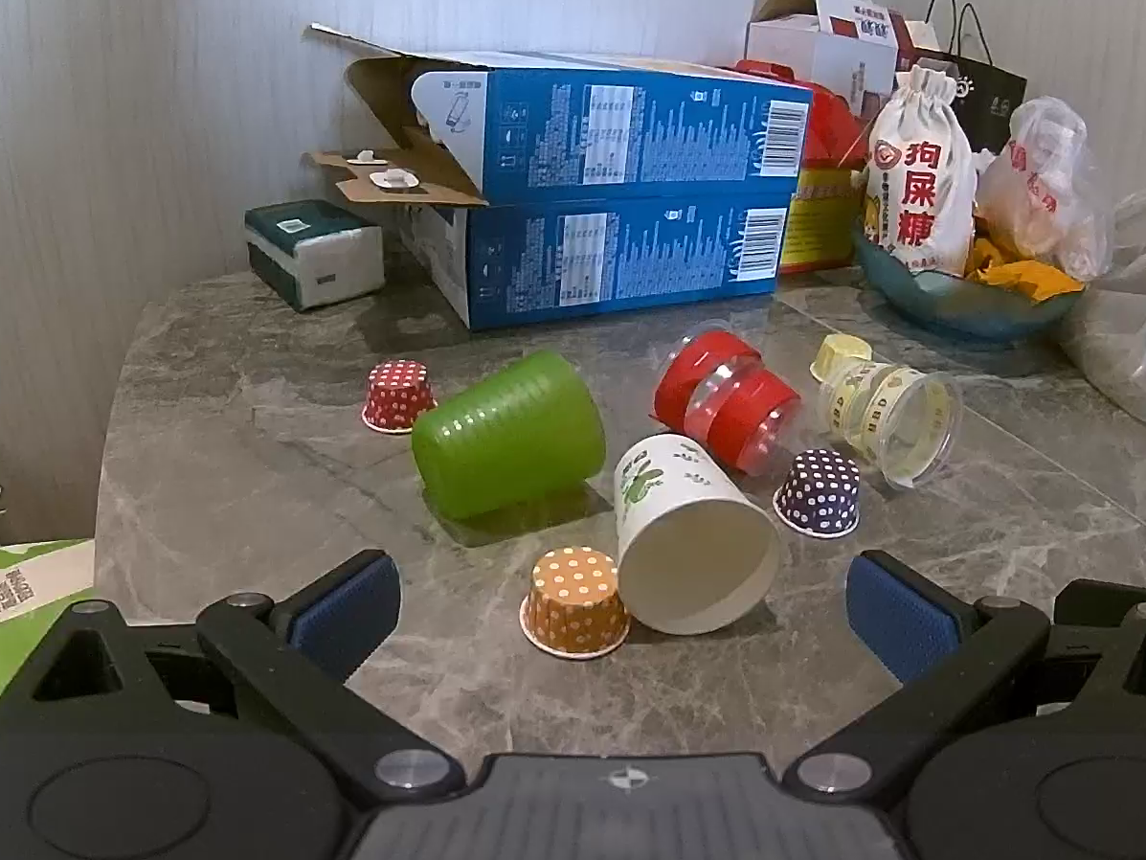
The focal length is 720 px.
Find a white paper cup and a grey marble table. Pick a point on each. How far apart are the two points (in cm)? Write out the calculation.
White paper cup: at (688, 543), depth ≈ 28.1 cm
Grey marble table: at (468, 672), depth ≈ 27.2 cm
Offset in the image plane ≈ 10.4 cm
Depth offset = 28.1 − 27.2 = 0.9 cm
Straight-line distance = √(offset in the image plane² + depth offset²) = √(10.4² + 0.9²) = 10.4 cm
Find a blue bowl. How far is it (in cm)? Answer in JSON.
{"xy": [966, 299], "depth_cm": 55.4}
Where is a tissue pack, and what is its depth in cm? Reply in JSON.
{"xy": [315, 250], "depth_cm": 54.1}
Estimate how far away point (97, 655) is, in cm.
7.1
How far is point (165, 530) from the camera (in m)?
0.316
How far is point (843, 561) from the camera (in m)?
0.348
